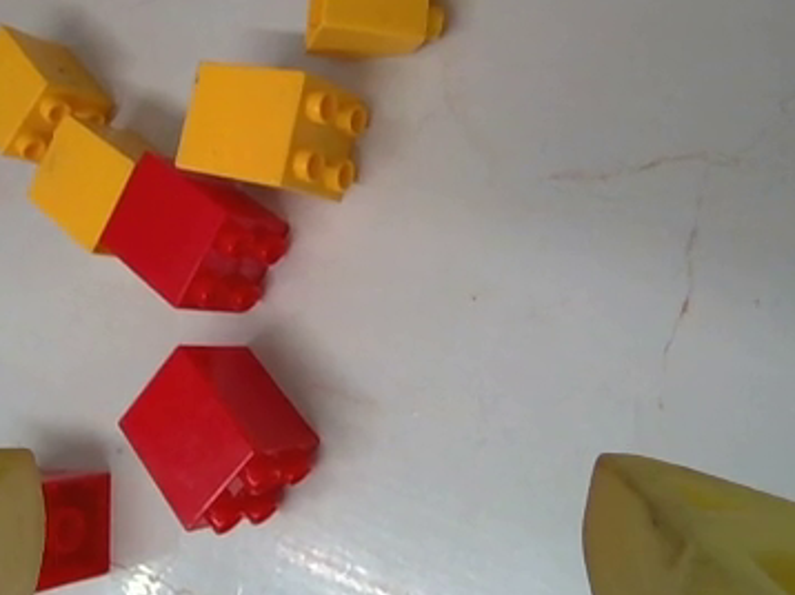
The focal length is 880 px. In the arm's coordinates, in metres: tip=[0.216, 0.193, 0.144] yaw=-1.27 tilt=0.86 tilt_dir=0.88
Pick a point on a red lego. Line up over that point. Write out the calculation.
Red lego: pixel (218, 434)
Going straight down, the gripper lands at: (616, 431)
Gap right in the picture ~ -0.094 m
Gap up in the picture ~ -0.002 m
Picture right, in the arm's axes = (cos(yaw), sin(yaw)) = (cos(-1.27), sin(-1.27)) = (0.296, -0.955)
Picture up, in the arm's axes = (-sin(yaw), cos(yaw)) = (0.955, 0.296)
Move = gap right * picture right + gap up * picture up = -0.094 * (0.296, -0.955) + (-0.002) * (0.955, 0.296) = (-0.030, 0.089) m
Target = tip + move = (0.216, 0.193) + (-0.030, 0.089) = (0.186, 0.282) m
Distance to move = sqrt((-0.030)**2 + 0.089**2) = 0.094 m
Lined up before moving (within 0.02 m)? 0.094 >= 0.02, so no
